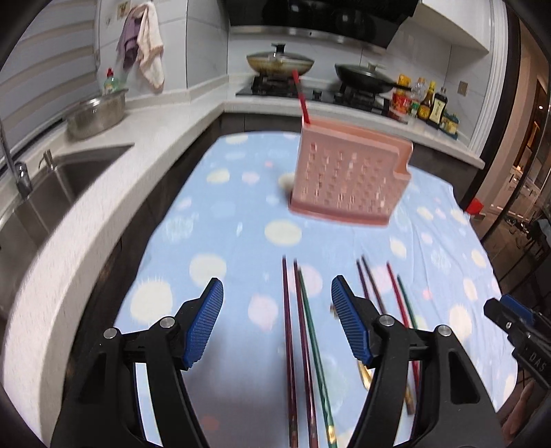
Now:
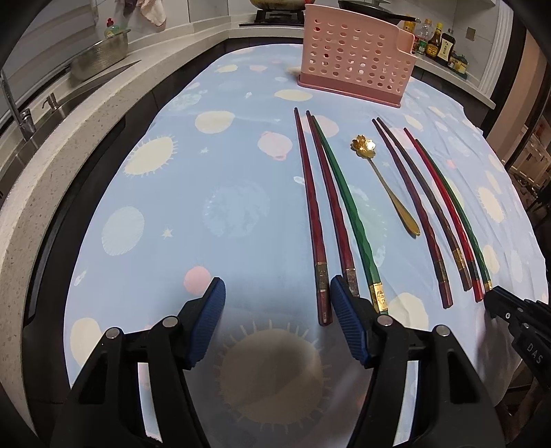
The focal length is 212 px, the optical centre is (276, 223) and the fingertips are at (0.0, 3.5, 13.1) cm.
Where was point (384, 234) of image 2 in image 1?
[345, 389]
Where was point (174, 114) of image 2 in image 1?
[168, 249]
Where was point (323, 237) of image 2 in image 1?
[296, 399]
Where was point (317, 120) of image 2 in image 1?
[303, 273]
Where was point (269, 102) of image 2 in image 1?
[259, 244]
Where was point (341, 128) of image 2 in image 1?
[325, 282]
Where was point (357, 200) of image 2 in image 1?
[327, 367]
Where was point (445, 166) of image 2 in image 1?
[420, 302]
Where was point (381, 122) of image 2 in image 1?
[364, 262]
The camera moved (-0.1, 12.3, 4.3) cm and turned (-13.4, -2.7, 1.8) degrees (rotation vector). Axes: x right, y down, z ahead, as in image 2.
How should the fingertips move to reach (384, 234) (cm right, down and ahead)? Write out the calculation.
Match in image 1: (345, 389)
Lens distortion: too large to triangulate
Depth by eye ≈ 15.0 cm
Right of the camera ≈ 8.5 cm
Down from the camera ≈ 0.8 cm
Offset = (right, down, depth) - fingertips = (8.5, 0.8, 15.0) - (0.0, 3.5, 13.1) = (8.5, -2.7, 1.9) cm
Between the fingers? no
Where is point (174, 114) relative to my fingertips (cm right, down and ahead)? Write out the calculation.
Match in image 1: (168, 249)
Lens distortion: too large to triangulate
Depth by eye ≈ 23.8 cm
Right of the camera ≈ -13.9 cm
Down from the camera ≈ -14.9 cm
Offset = (right, down, depth) - fingertips = (-13.9, -14.9, 23.8) - (0.0, 3.5, 13.1) = (-13.9, -18.4, 10.7) cm
Between the fingers? no
